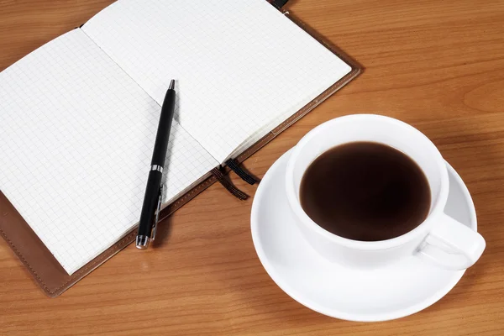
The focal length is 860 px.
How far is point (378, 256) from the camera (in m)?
0.523
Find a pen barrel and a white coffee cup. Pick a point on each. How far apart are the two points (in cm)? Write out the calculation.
Pen barrel: at (164, 129), depth ≈ 63.6 cm
White coffee cup: at (418, 240), depth ≈ 52.0 cm
Offset across the image ≈ 18.1 cm
Depth offset = 63.6 − 52.0 = 11.6 cm
Distance = √(offset across the image² + depth offset²) = √(18.1² + 11.6²) = 21.5 cm
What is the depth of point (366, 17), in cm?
71.9
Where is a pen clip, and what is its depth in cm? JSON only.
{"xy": [157, 213], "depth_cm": 60.3}
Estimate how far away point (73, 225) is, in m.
0.608
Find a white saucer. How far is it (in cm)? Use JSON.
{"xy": [337, 278], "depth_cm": 55.6}
